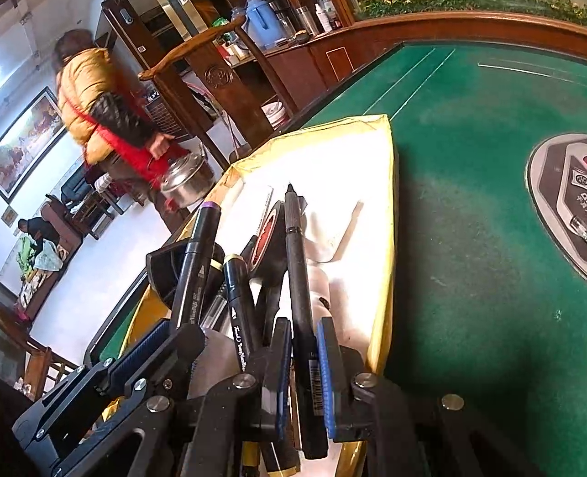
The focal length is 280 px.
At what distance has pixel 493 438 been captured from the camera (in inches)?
1.74

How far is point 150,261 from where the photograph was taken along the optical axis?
0.628ft

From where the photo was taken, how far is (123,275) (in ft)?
6.740

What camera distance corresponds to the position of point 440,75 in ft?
1.086

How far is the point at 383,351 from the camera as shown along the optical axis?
0.103 m

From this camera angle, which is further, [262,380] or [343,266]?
[343,266]

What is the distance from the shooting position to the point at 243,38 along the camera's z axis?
87.1 cm

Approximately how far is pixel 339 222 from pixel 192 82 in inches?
164.51

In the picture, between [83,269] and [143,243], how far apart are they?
1384 mm

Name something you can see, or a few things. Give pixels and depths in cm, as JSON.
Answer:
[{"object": "green felt table", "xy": [489, 264], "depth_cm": 14.4}, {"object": "thin black pen", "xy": [299, 274], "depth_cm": 13.8}]

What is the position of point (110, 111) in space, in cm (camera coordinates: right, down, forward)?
(-62.5, -43.9, 73.4)

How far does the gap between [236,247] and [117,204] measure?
12.077 feet

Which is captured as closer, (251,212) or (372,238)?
(372,238)

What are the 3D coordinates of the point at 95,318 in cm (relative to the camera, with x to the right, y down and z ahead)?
(-169.0, 64.9, 187.8)

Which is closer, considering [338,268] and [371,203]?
[338,268]

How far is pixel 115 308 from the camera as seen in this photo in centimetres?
28.8

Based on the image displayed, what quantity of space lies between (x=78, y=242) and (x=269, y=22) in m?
3.893

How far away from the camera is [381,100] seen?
33.7 cm
